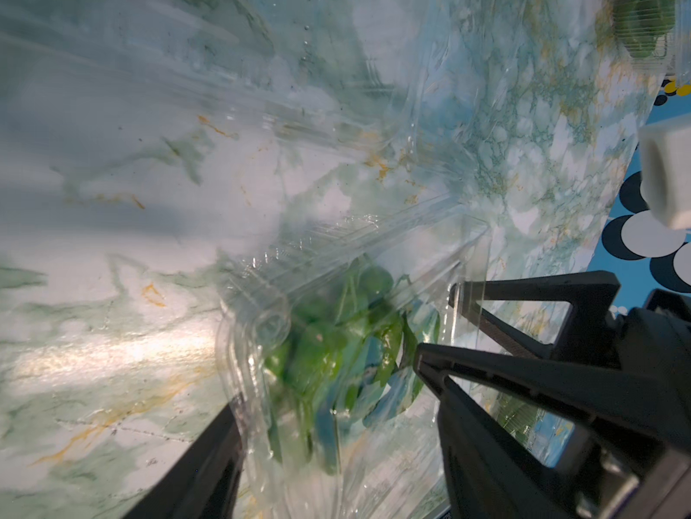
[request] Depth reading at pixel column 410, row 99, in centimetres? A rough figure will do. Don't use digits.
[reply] Eighteen centimetres
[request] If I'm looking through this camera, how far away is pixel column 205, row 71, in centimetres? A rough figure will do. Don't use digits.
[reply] Eleven centimetres
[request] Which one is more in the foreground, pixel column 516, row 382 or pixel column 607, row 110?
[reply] Pixel column 516, row 382
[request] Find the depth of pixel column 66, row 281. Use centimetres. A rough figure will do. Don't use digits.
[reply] Eleven centimetres
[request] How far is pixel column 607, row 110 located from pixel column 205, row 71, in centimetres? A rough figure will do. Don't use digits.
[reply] Forty-nine centimetres
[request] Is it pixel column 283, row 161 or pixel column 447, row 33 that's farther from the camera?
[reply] Pixel column 447, row 33
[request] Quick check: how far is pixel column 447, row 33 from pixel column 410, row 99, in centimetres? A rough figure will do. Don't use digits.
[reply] Five centimetres
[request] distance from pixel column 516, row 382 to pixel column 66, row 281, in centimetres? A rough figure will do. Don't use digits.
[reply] Seventeen centimetres
